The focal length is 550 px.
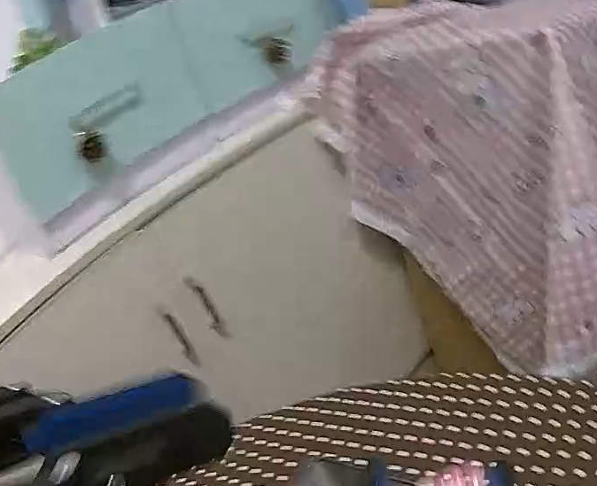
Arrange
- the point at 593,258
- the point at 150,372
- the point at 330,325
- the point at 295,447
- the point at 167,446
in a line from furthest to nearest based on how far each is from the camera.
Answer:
the point at 330,325
the point at 150,372
the point at 593,258
the point at 295,447
the point at 167,446

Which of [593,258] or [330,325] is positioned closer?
[593,258]

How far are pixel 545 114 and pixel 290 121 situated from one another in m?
0.447

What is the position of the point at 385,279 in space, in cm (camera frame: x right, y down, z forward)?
(19.1, 8.0, 118.8)

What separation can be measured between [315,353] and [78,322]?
0.492m

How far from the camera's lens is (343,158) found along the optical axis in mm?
1072

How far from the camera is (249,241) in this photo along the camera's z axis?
0.949 metres

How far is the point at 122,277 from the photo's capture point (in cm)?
79.9

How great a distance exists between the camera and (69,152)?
823mm

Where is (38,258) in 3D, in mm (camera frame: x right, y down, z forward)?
(-465, 8, 896)

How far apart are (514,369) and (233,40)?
2.787 ft

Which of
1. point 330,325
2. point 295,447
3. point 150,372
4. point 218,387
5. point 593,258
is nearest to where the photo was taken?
point 295,447

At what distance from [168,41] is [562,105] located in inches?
25.85

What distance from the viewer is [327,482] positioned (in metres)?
0.243

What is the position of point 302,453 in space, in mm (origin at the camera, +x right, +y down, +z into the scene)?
(-1, 137, 343)

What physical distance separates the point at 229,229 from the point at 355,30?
1.517ft

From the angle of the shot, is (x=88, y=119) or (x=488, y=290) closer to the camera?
(x=88, y=119)

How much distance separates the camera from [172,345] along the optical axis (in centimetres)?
85.6

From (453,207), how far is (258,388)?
488 millimetres

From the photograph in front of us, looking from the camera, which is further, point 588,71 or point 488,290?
point 488,290

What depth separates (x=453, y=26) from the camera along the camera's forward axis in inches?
37.17

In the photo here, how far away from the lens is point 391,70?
0.934m

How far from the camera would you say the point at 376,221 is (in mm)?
1092
